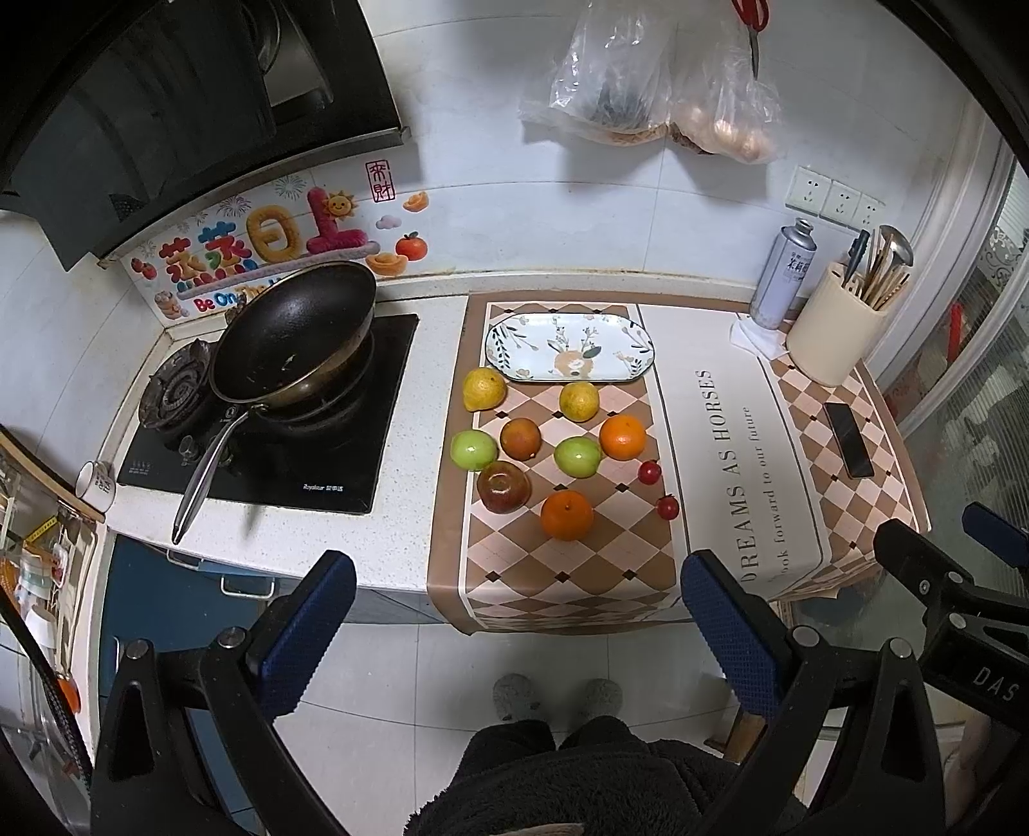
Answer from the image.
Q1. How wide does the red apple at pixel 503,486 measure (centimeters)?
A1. I'd say 6.3 cm.

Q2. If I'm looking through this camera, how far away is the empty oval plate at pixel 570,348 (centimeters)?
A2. 64.7 cm, roughly.

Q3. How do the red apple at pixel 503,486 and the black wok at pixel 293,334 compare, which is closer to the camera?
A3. The red apple is closer to the camera.

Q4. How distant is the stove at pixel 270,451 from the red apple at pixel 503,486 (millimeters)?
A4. It's about 406 mm.

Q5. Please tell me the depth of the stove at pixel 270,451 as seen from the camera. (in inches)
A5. The depth is 22.2 in.

